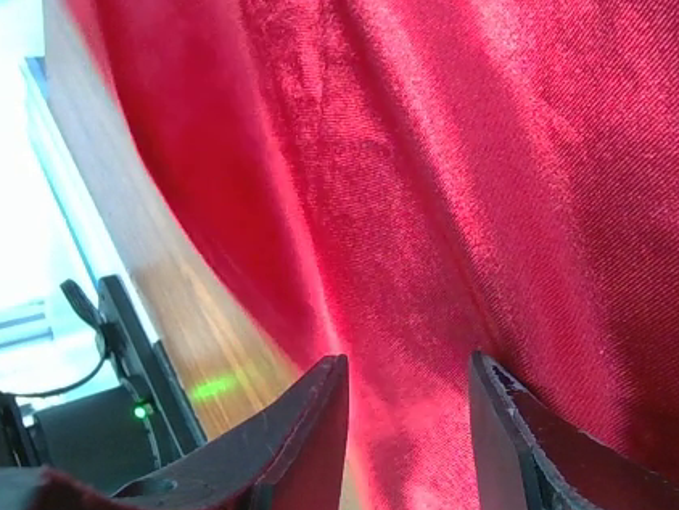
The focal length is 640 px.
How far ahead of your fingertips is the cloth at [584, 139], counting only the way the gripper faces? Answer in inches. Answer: 0.4
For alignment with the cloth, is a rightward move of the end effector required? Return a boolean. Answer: true
